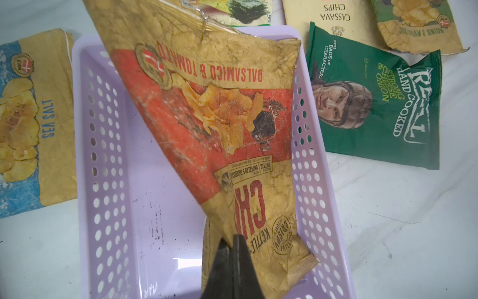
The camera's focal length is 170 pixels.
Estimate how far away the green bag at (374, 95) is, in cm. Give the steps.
Actual size: about 18.6 cm
Edge pixels: (364, 157), (382, 50)
Size in pixels = sqrt((382 - 364)^2 + (157 - 50)^2) = 109 px
Depth = focal length * actual size / size in pixels = 170 * 18.6 / 109 = 29.0 cm
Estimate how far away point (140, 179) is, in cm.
23.4
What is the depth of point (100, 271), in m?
0.162
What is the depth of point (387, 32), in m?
0.294
